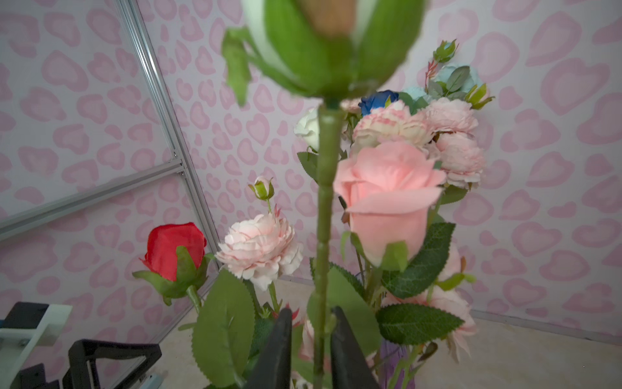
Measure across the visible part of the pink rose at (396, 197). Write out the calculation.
Physical span ≈ 5.2 cm
Edge pixels: (375, 147), (418, 250)
Span in the image = √((418 - 375)² + (250 - 147)²) = 112 px
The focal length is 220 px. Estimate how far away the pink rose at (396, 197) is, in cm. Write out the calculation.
Depth = focal length · physical span / span in the image = 220 · 5.2 / 112 = 10.2 cm
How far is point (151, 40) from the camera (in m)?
0.602
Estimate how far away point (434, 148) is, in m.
0.262
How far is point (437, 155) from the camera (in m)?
0.257
